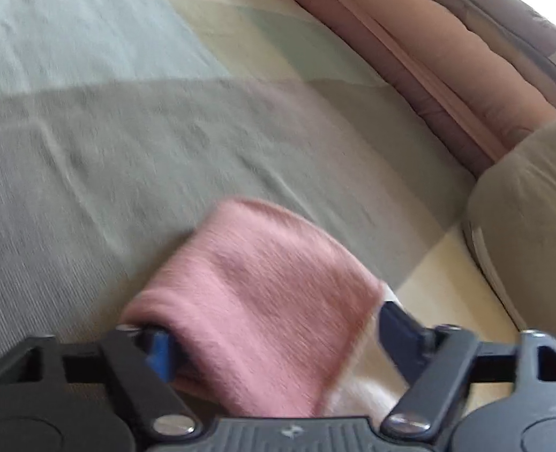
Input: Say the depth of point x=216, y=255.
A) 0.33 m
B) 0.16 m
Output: B
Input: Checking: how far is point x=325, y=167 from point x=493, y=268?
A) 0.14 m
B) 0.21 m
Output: B
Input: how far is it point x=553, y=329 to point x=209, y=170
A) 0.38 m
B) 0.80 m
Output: A
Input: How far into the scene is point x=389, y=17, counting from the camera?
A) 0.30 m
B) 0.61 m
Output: B
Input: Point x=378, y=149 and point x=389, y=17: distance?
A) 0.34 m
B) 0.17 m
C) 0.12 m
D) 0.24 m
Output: A
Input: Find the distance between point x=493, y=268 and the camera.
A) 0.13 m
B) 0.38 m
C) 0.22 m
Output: B
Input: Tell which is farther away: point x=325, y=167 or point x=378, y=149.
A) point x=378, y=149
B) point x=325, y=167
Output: A
